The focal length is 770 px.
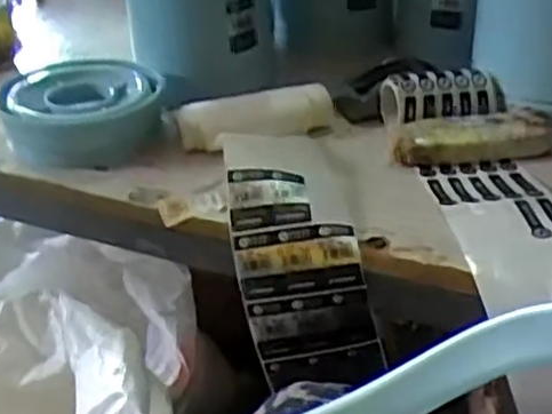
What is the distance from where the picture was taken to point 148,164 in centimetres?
68.3

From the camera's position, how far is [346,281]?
587mm

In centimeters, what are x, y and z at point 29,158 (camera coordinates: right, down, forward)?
(-22.5, -4.4, 70.4)

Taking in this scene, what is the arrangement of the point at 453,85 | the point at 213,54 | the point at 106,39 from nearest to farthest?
1. the point at 453,85
2. the point at 213,54
3. the point at 106,39

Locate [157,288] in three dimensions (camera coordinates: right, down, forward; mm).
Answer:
(-157, 108, 1013)

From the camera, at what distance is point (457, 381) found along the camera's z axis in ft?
1.016

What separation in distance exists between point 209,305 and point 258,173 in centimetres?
56.9

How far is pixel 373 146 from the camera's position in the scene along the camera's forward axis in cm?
71.6

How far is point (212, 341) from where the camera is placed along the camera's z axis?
1194 mm

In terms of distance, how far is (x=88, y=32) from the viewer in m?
1.033

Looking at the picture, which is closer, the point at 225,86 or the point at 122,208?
the point at 122,208

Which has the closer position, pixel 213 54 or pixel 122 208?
pixel 122 208

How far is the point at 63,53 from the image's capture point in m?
1.028

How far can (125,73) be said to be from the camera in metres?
0.764

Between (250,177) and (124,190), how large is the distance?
0.461 ft

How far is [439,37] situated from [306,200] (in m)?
0.340

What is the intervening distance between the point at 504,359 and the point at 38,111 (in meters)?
0.537

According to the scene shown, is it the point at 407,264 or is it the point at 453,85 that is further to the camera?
the point at 453,85

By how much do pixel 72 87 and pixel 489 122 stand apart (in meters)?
0.396

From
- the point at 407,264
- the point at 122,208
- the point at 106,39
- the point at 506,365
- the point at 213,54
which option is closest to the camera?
the point at 506,365

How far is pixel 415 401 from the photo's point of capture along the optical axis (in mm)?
310

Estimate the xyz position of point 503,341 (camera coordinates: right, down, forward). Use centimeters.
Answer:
(9.0, 5.3, 30.2)

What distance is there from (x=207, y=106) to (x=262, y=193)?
5.58 inches
